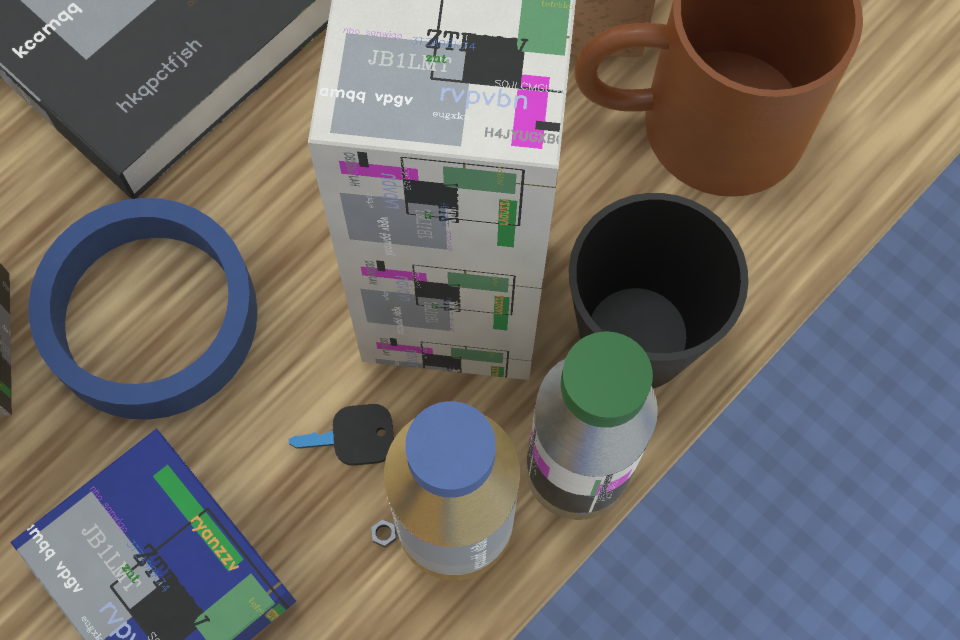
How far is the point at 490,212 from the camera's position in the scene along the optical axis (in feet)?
1.447

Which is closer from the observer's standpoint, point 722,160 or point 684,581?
point 722,160

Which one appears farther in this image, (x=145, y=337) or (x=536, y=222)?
(x=145, y=337)

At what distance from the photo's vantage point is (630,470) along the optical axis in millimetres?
526

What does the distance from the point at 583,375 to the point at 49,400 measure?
0.263m

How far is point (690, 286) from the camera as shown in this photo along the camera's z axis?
595mm

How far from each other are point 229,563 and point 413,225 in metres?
0.179

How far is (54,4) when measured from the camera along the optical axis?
63.7cm

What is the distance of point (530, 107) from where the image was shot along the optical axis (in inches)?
16.19

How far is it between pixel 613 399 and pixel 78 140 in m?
0.295

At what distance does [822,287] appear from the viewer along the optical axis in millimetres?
625

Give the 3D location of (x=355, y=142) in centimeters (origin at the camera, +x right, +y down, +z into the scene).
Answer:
(-3.6, -5.2, 40.7)

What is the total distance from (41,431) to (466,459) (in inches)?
9.15

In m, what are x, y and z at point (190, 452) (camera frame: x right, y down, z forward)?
(-0.124, 0.057, 0.598)

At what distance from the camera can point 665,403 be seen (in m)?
0.607

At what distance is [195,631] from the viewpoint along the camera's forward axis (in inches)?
21.51

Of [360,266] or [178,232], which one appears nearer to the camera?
[360,266]

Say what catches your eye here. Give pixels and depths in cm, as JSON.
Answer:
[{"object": "nut", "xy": [387, 541], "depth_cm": 58.1}]
